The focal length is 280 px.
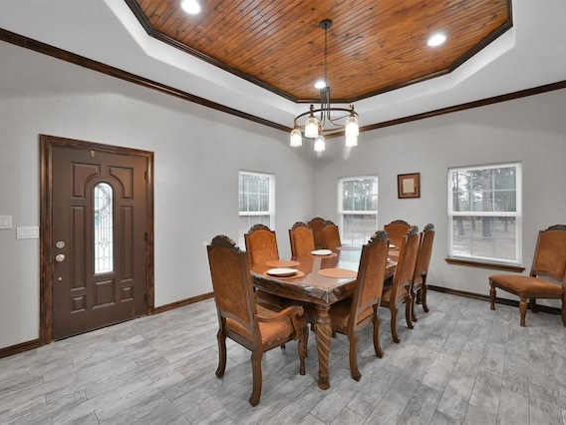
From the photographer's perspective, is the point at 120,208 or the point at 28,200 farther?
the point at 120,208

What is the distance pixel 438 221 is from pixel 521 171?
47.1 inches

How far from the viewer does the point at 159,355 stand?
252 centimetres

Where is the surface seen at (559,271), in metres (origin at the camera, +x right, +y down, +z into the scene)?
(3.14, 0.67, 3.26)

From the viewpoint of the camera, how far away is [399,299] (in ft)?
9.36

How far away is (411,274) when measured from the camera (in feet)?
9.93

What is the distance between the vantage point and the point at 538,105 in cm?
360

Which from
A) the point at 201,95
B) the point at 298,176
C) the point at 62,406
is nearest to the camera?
the point at 62,406

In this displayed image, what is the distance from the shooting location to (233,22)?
2657mm

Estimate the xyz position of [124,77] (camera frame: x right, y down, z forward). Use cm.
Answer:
(-182, -154, 318)

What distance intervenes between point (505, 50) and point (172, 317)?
458 cm

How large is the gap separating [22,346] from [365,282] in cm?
312

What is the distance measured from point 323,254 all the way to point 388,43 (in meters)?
2.43

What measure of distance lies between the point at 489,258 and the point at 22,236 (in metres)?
5.59

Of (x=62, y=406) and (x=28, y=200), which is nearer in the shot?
(x=62, y=406)

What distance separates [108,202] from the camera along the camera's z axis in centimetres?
311

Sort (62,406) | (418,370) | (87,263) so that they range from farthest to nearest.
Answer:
(87,263) > (418,370) > (62,406)

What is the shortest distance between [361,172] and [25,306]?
196 inches

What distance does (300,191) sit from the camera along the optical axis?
564 cm

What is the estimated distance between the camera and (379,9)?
98.3 inches

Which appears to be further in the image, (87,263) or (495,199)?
(495,199)

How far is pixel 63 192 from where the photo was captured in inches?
110

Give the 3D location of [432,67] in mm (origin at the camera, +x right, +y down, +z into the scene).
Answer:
(1915, -1856, 3640)
